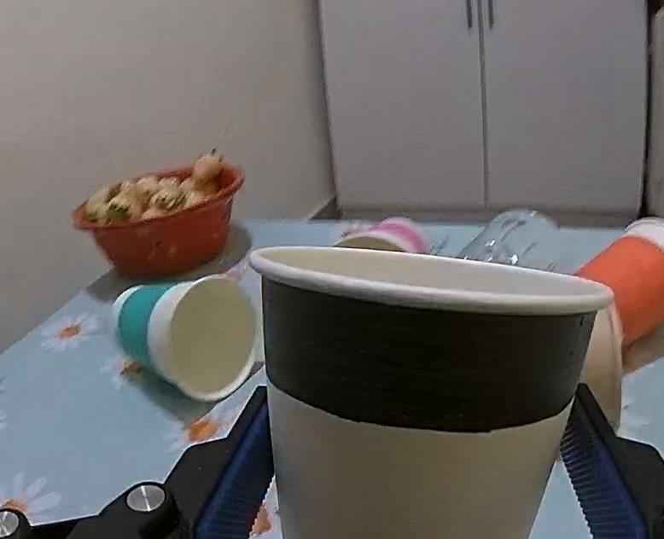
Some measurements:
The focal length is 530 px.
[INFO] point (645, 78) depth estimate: 1.284 meters
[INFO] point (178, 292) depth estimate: 0.302 meters
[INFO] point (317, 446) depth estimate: 0.087 meters
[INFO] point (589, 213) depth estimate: 1.535 meters
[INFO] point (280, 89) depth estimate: 1.447 meters
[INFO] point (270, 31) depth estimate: 1.352 meters
